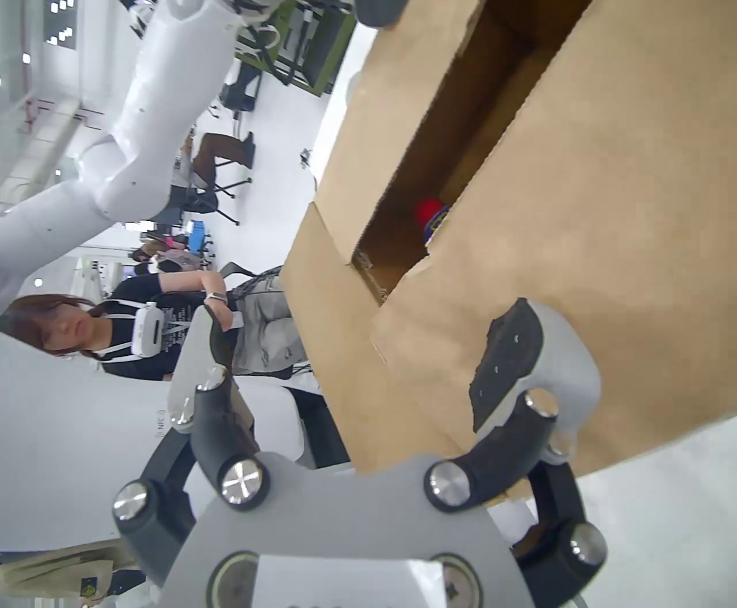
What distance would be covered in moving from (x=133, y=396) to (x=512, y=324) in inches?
18.42

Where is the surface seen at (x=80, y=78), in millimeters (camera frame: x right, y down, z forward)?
(-4824, -3724, 4171)

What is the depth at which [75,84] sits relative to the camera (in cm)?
419.8

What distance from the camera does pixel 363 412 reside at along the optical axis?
0.764 ft

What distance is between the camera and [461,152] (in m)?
0.323

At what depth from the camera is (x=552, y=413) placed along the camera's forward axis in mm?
67

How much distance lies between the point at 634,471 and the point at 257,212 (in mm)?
2980

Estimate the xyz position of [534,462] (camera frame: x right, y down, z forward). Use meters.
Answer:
(0.041, 0.039, 0.061)

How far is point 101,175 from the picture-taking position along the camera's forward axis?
0.333 m

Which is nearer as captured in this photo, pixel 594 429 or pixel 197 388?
pixel 197 388

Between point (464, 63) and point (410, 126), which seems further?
point (464, 63)

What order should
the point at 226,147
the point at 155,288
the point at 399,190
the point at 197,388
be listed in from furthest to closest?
1. the point at 226,147
2. the point at 155,288
3. the point at 399,190
4. the point at 197,388

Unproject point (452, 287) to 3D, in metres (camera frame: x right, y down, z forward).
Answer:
(0.049, -0.003, 0.146)

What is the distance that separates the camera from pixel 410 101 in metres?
0.185

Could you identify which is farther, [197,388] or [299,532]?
[197,388]

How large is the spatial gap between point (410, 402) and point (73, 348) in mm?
961

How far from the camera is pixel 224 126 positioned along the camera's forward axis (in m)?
3.361

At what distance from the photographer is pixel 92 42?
389.0cm

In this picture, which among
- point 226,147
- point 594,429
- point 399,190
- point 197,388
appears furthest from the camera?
point 226,147

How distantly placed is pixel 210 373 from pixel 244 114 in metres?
3.917

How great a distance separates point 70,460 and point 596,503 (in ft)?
1.826

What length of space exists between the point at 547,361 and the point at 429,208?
0.267 metres

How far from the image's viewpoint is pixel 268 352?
3.267ft
